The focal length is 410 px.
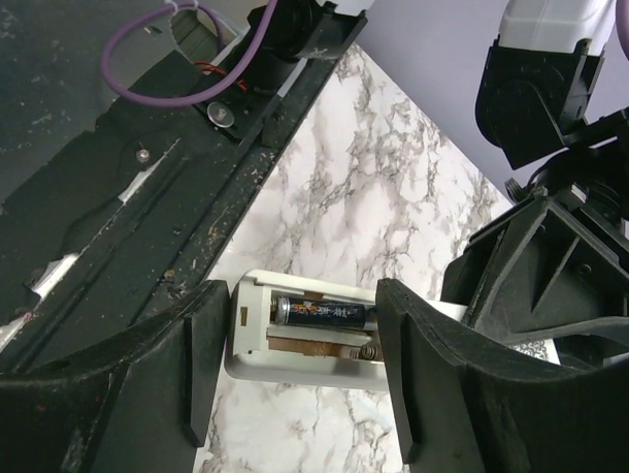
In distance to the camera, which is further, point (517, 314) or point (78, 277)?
point (78, 277)

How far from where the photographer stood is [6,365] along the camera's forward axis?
0.260m

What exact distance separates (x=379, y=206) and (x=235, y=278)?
24.4cm

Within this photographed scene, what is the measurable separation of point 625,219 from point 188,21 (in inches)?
18.11

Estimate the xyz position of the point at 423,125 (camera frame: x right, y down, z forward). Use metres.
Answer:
(0.187, -0.190, 0.692)

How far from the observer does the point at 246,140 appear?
450 mm

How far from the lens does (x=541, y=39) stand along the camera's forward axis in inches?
9.75

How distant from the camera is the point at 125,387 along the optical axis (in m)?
0.069

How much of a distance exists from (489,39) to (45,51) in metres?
0.597

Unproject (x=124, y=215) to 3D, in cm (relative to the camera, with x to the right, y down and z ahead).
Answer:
(-15.9, -1.8, 33.9)

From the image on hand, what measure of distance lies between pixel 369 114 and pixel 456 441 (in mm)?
586

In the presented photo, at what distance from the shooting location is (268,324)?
14.0 cm

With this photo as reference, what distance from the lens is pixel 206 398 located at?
0.382 ft

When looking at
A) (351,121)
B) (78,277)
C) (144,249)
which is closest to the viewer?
(78,277)

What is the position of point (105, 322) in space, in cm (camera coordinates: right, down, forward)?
(-15.7, 6.5, 30.4)

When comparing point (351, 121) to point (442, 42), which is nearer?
point (351, 121)

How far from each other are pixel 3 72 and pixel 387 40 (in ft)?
1.823

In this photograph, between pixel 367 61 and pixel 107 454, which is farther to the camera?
pixel 367 61

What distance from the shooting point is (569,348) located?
0.725ft

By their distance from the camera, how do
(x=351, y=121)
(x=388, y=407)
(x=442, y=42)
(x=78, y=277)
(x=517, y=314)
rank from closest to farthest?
(x=517, y=314) → (x=78, y=277) → (x=388, y=407) → (x=351, y=121) → (x=442, y=42)

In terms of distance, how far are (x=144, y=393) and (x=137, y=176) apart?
317mm

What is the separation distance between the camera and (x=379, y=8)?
2.136ft

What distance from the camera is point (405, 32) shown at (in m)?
0.663
